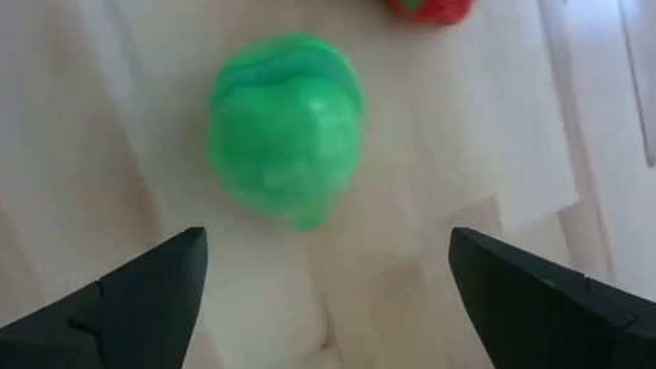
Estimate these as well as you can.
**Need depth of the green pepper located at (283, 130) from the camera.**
About 4.2 in.

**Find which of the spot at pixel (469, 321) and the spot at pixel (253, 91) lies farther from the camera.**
The spot at pixel (469, 321).

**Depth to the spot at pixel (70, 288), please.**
About 5.3 in.

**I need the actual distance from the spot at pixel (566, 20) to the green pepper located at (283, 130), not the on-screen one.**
About 5.8 in.

